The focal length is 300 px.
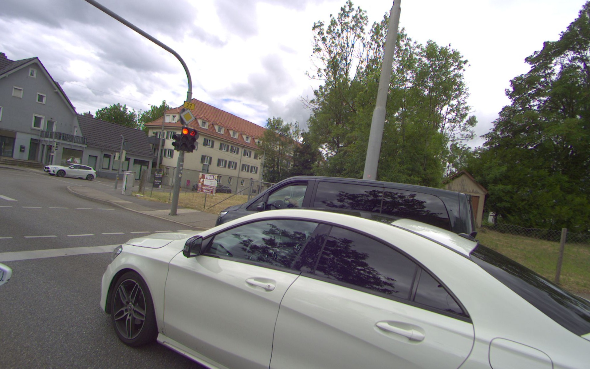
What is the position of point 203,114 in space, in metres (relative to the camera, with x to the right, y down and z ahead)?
(-16.56, -13.53, 54.35)

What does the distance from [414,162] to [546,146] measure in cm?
1428

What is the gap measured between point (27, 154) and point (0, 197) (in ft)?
108

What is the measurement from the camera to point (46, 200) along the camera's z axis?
11.5 metres

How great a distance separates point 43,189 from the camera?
1525cm

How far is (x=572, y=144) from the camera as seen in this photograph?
19.0m

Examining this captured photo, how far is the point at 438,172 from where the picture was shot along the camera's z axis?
13612mm

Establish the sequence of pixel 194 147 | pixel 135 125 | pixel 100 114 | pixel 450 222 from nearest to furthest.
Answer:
1. pixel 450 222
2. pixel 194 147
3. pixel 100 114
4. pixel 135 125

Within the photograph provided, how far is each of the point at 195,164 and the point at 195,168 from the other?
646 mm

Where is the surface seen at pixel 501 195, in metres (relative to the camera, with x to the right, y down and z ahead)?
(13.37, 0.15, 19.78)

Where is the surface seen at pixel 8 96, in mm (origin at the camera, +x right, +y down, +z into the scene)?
(-31484, -10176, 33151)

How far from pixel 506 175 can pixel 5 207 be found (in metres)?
25.4

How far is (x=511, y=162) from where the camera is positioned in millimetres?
20371

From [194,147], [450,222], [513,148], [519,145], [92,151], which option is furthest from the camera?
[92,151]

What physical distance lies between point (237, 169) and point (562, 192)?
49.8 m

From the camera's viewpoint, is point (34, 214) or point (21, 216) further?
point (34, 214)

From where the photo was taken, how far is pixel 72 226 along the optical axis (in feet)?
24.4

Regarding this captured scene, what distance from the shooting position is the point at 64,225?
7.37m

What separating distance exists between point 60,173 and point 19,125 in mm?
11138

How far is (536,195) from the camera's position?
19.4 metres

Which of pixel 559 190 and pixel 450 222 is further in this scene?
pixel 559 190

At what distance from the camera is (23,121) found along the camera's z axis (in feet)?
113

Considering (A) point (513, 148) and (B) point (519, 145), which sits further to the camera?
(B) point (519, 145)
